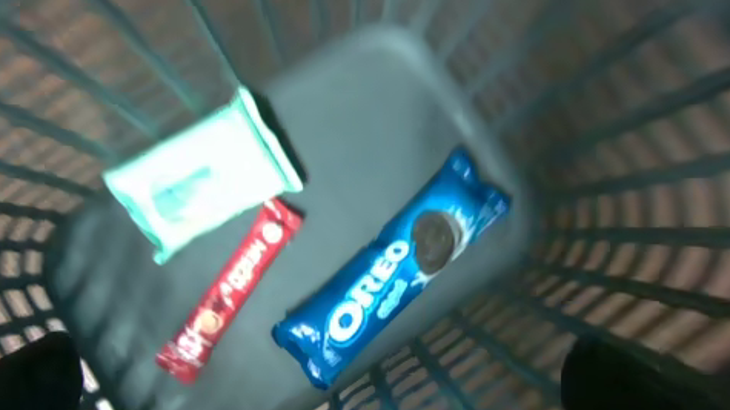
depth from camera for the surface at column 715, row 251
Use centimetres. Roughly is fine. The depth is 24 centimetres.
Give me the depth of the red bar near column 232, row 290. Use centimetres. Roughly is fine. The red bar near column 232, row 290 sits about 38 centimetres away.
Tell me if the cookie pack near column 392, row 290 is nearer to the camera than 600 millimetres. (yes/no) yes
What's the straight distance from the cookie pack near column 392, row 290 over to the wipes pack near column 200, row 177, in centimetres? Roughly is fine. approx 17 centimetres
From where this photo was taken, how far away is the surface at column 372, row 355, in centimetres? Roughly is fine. I'd estimate 39 centimetres.
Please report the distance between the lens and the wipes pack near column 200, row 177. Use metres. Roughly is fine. Around 0.37 metres.
